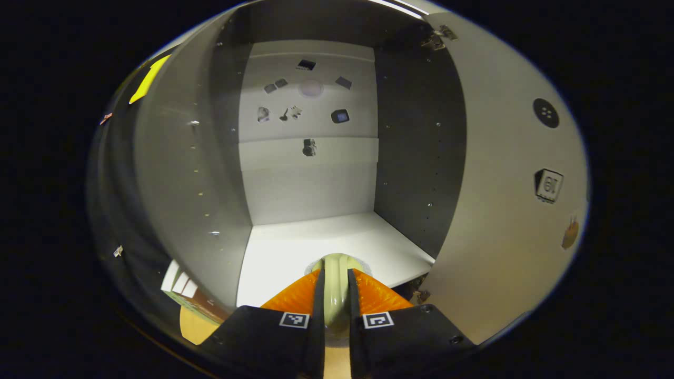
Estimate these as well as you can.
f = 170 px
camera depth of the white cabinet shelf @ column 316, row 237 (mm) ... 370
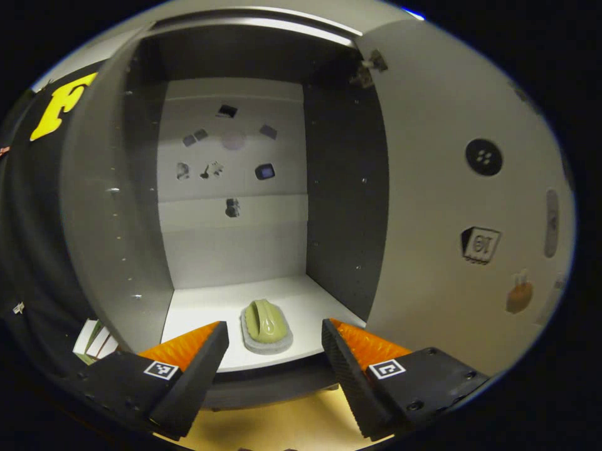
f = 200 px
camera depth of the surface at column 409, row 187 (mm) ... 214
